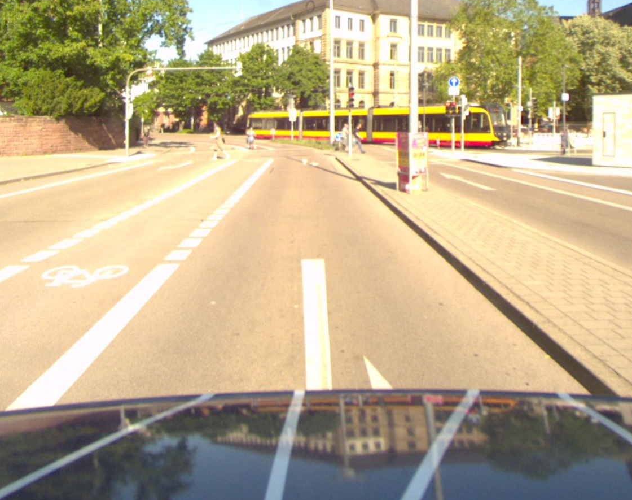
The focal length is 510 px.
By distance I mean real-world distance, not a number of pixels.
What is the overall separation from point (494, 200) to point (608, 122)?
1127 cm

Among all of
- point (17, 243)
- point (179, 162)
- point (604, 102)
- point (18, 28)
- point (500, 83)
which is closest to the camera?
point (17, 243)

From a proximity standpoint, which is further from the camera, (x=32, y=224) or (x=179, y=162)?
(x=179, y=162)

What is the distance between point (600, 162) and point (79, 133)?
1149 inches

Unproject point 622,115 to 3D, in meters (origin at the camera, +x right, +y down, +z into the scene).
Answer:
(11.46, -5.04, 18.96)

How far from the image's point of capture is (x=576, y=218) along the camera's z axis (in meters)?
9.57

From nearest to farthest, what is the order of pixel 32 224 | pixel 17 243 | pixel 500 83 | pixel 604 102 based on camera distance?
pixel 17 243, pixel 32 224, pixel 604 102, pixel 500 83

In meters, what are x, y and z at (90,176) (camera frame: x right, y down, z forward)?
(-8.48, -2.73, 18.86)

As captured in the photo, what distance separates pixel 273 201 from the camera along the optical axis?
1191 centimetres

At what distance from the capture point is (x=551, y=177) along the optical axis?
685 inches

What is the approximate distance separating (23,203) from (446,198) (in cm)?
998

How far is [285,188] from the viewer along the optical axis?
14280 millimetres

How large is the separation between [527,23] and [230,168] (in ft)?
180

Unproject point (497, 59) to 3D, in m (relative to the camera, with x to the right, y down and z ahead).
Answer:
(24.26, -25.12, 65.14)

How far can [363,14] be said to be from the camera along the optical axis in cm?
7400

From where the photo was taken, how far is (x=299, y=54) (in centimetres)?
6603

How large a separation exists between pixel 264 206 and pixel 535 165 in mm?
15226

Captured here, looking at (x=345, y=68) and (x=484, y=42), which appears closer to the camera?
(x=484, y=42)

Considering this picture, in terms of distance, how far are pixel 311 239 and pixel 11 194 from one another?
10.5m

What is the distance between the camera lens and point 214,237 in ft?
26.8

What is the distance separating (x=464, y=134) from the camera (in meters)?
38.3

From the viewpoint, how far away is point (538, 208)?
35.1 feet

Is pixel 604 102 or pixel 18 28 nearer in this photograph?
pixel 604 102
